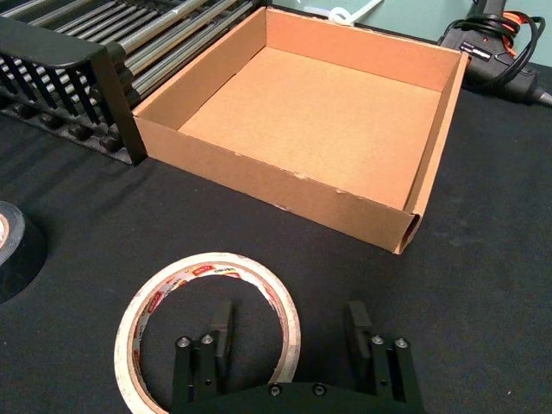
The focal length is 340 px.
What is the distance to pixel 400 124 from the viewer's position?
0.943ft

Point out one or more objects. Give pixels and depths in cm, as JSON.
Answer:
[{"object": "white tape", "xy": [142, 306], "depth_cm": 17.9}]

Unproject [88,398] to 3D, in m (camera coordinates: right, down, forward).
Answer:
(-0.090, 0.089, 0.160)

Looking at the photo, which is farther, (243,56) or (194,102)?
(243,56)

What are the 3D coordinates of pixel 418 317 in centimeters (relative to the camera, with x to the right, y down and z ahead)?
(7.7, 5.8, 18.5)

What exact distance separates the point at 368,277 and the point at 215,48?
8.89 inches

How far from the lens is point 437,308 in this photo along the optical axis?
0.617ft

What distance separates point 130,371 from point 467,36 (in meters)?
0.360

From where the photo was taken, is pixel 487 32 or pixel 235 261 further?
pixel 487 32

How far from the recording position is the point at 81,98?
23.5 cm

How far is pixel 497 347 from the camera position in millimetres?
175

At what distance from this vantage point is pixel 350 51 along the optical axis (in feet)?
1.085

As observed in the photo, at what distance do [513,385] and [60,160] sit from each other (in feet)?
1.062

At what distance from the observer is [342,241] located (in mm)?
215

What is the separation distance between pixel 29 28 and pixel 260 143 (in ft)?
0.536

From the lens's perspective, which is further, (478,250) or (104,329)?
(478,250)

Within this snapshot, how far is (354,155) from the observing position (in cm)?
26.4

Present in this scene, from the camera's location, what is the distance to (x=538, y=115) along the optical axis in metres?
0.297
